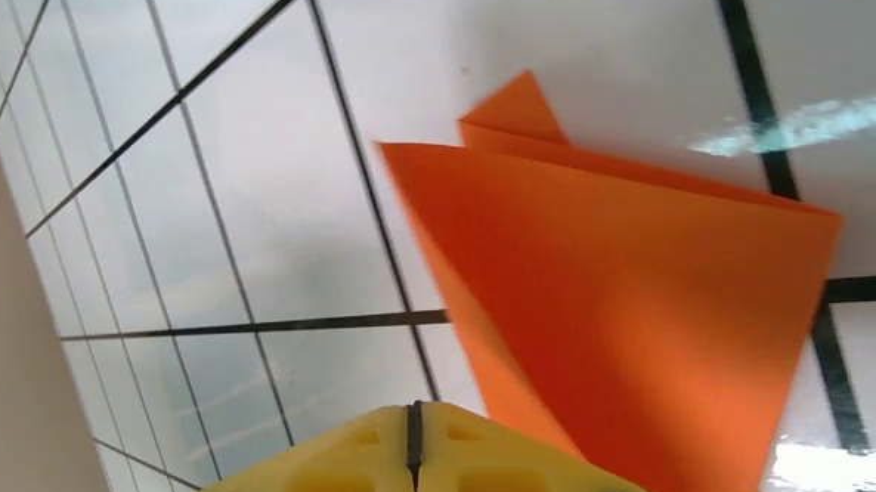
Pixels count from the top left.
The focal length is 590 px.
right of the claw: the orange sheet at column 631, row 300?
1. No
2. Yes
2

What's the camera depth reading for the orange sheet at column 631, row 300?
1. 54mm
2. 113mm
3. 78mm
2

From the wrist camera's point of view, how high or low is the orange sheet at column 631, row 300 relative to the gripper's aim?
8mm up

